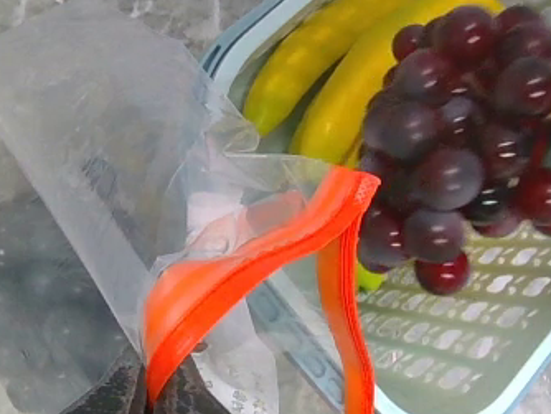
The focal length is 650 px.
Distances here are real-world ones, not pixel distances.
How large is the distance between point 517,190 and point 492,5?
0.20m

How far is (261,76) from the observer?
41.7 cm

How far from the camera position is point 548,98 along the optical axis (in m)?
0.22

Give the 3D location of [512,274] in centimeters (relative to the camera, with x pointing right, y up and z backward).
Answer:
(12.3, -3.6, -35.5)

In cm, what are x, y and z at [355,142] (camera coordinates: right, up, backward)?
(4.3, 3.5, -37.3)

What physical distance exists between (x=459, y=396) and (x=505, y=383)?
0.79 inches

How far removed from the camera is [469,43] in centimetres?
23.5

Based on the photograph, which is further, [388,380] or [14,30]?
[14,30]

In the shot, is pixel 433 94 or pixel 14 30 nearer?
pixel 433 94

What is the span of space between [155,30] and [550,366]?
39.2 centimetres

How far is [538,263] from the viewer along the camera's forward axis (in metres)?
0.35

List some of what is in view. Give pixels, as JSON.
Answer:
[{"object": "zip-top bag", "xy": [66, 117]}]

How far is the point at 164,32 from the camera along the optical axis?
16.15 inches

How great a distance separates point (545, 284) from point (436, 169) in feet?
0.49

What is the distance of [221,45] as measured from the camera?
9.47 inches

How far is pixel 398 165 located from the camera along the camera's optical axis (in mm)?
234

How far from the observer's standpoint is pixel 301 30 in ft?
1.37
